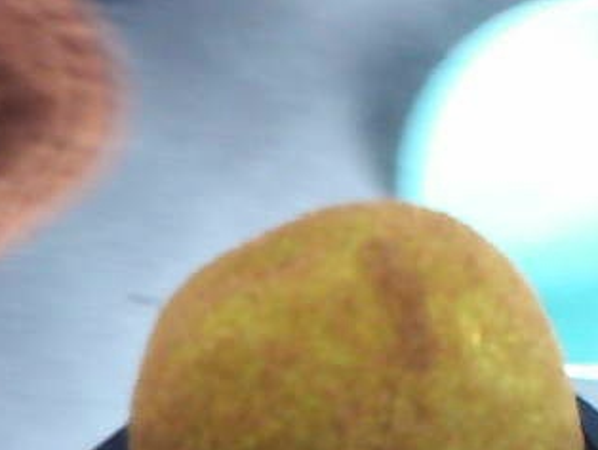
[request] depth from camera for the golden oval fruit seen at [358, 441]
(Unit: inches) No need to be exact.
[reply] 3 inches
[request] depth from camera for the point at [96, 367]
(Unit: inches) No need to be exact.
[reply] 12 inches
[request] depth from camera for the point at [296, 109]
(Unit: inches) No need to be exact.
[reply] 12 inches
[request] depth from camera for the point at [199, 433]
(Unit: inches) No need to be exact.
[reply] 3 inches
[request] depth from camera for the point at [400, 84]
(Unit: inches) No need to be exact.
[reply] 12 inches
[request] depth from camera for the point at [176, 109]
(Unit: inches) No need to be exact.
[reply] 12 inches
